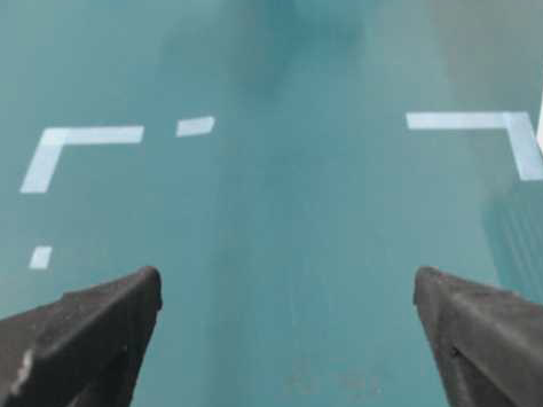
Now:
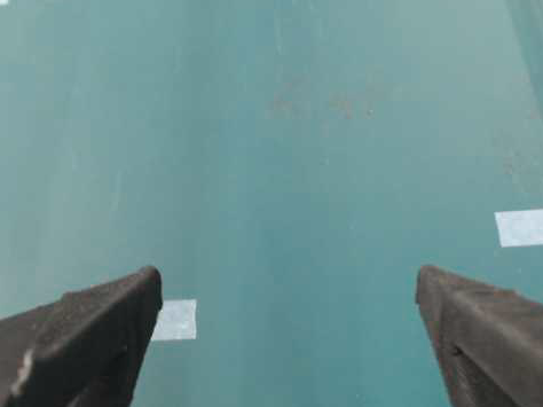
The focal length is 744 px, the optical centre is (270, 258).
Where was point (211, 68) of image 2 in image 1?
[231, 342]
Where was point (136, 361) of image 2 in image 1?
on the gripper
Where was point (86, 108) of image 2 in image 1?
hidden
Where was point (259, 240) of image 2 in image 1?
out of view
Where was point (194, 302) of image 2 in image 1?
out of view
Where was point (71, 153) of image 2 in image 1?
out of view
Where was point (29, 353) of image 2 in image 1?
on the gripper
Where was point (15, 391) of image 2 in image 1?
on the gripper
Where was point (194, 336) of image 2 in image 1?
out of view
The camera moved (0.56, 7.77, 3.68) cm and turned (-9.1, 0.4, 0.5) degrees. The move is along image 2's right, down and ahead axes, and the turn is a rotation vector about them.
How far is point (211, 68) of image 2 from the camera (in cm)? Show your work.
In image 1: (231, 342)
Lens distortion: small
Corrected for the turn = (231, 342) rotated by (9.1, -0.4, -0.5) degrees = (226, 224)
Parallax in y = 224 - 68 = 156 px
Pixels from centre = 224 - 258 = -34 px
Depth = (focal length * move down - pixels from centre * move ahead) / parallax = (744 * 7.77 - (-34) * 3.68) / 156 = (5780.88 - (-125.12)) / 156 = 5906 / 156 = 37.9 cm
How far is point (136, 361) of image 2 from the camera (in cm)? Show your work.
In image 1: it moves with the camera, so can't triangulate
Depth ~ 15.1 cm
